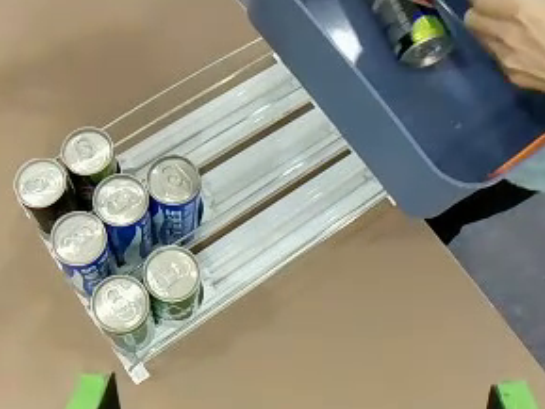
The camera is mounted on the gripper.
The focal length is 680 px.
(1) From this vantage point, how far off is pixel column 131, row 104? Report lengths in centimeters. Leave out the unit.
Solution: 80.6
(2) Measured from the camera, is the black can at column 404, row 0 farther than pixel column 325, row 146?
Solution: No.
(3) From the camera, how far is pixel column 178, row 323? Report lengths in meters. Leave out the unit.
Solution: 0.700
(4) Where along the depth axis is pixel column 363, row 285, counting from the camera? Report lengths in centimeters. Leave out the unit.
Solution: 76.1
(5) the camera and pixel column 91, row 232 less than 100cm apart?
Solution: Yes.
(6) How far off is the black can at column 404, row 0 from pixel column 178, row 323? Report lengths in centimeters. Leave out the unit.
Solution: 39.6
